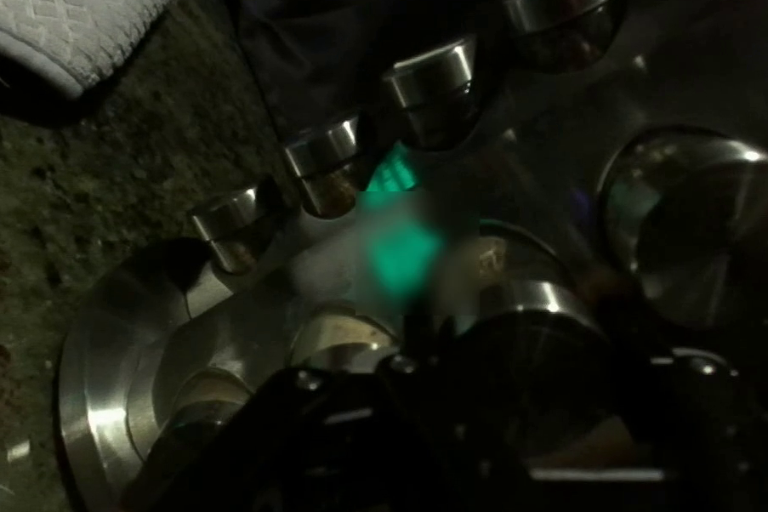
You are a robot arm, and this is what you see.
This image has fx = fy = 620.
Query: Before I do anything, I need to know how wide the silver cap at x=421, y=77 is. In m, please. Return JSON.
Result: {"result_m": 0.018}
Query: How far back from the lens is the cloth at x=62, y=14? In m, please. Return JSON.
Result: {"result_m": 0.313}
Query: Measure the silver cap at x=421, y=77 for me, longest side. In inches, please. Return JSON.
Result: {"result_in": 1.5}
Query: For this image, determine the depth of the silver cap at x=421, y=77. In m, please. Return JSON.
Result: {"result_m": 0.246}
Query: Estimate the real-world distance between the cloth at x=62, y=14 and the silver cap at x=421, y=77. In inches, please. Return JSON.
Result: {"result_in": 7.8}
